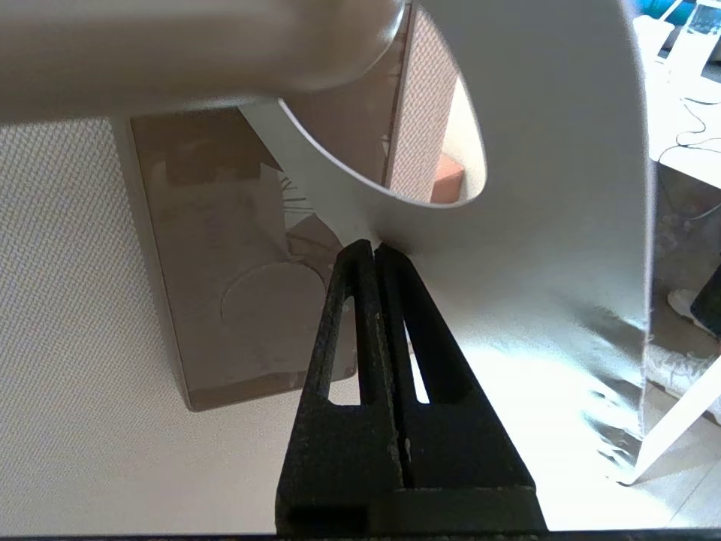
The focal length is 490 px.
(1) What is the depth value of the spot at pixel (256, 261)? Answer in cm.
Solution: 17.4
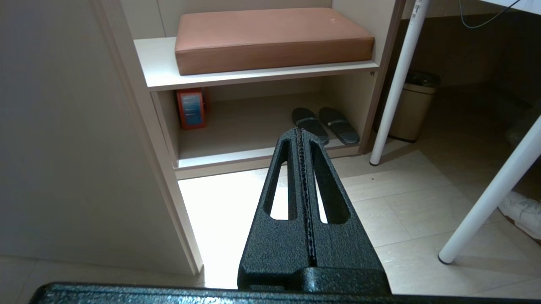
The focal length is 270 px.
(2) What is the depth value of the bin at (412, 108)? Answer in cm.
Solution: 125.3
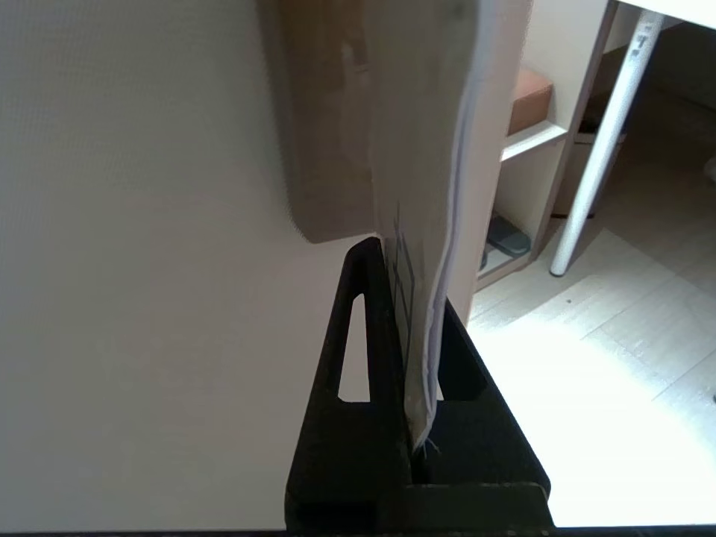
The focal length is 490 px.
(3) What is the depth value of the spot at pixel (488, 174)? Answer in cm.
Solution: 29.3
